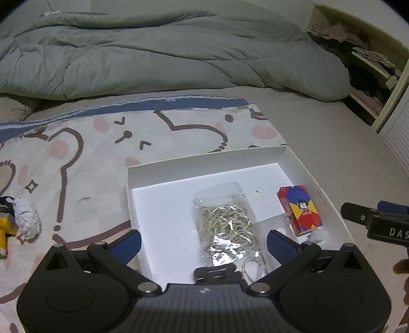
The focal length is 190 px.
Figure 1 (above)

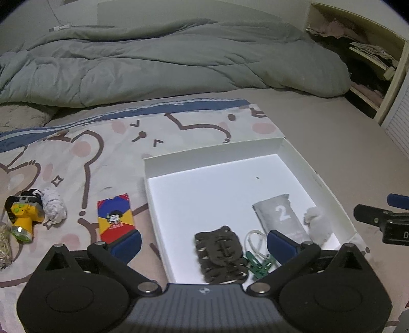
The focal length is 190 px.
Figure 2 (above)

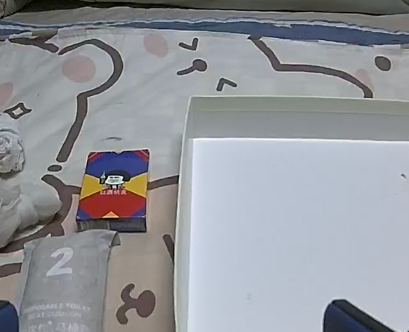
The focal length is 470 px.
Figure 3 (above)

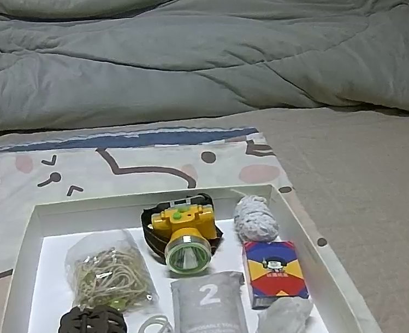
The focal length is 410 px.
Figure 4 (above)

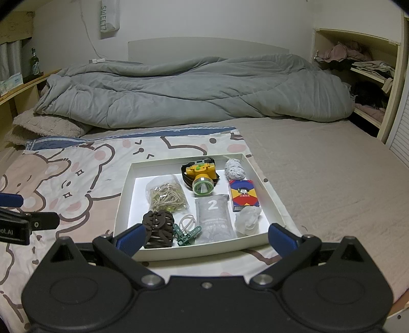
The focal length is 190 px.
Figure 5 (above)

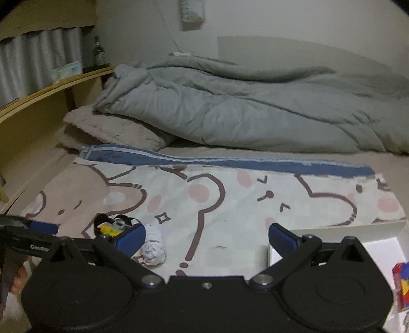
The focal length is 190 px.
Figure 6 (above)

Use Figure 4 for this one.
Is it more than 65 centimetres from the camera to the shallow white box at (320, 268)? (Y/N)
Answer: N
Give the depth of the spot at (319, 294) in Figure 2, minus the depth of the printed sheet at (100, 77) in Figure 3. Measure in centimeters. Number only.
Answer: -50.9
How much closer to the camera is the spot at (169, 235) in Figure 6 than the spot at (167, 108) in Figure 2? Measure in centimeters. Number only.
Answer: 15.5
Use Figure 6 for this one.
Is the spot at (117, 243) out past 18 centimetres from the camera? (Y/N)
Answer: N
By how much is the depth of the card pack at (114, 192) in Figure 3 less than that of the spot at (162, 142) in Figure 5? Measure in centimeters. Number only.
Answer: 22.2
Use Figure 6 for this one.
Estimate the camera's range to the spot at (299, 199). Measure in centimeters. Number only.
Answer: 37.1
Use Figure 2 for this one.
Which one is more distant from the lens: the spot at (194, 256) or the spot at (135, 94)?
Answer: spot at (135, 94)
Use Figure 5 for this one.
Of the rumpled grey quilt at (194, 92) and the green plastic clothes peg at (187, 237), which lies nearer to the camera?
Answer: green plastic clothes peg
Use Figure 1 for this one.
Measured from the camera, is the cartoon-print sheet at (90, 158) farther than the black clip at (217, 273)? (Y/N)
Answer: Y
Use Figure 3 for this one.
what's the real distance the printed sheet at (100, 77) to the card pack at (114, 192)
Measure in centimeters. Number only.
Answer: 20.4
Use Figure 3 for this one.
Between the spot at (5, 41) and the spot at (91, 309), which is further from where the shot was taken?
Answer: spot at (5, 41)
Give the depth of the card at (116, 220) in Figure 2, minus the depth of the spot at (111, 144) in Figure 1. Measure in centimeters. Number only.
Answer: -5.4
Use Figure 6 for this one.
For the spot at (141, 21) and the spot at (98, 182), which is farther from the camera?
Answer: spot at (141, 21)
